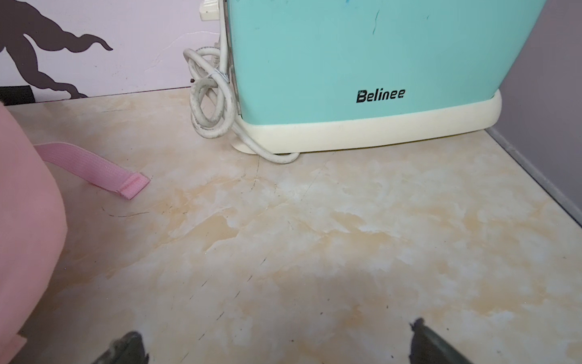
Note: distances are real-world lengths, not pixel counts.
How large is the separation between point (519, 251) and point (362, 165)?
13.7cm

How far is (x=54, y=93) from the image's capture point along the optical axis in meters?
0.403

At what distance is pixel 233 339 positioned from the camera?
0.167 m

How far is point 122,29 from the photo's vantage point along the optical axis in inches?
14.72

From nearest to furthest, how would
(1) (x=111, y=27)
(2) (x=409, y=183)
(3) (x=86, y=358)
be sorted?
1. (3) (x=86, y=358)
2. (2) (x=409, y=183)
3. (1) (x=111, y=27)

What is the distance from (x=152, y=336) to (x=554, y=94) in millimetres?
436

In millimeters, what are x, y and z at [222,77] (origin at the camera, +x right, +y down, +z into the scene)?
(-61, -85, 238)

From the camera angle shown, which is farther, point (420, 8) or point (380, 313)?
point (420, 8)

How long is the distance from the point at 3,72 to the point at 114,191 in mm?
318

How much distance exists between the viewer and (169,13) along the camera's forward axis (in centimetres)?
37.2

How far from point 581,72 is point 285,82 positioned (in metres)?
0.294

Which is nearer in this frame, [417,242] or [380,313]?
[380,313]

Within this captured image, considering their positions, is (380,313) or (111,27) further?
(111,27)

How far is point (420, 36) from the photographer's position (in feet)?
0.738

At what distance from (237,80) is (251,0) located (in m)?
0.060

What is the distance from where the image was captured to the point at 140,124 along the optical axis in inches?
13.08

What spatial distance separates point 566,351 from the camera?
0.166m

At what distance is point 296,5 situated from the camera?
200 millimetres

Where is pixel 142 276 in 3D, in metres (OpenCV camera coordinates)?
(-0.112, 0.066, 0.196)

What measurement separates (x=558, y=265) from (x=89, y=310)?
335 millimetres

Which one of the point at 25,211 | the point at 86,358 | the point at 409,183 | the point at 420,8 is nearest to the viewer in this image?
the point at 25,211

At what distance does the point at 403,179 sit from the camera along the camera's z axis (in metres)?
0.263

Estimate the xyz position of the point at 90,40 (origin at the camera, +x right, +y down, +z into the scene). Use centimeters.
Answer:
(-28.4, -18.5, 37.4)
